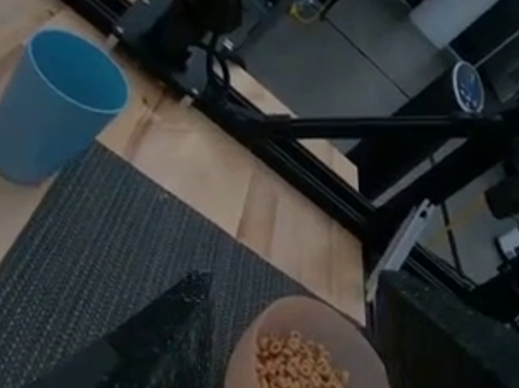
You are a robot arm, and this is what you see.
A grasp on the blue cup at (31, 126) requires a jaw opening of about 6.8 cm.
The distance between the lens and the blue cup at (31, 126) is 38.5 cm.
At its longest, the blue cup at (31, 126) measures roughly 11.8 cm.
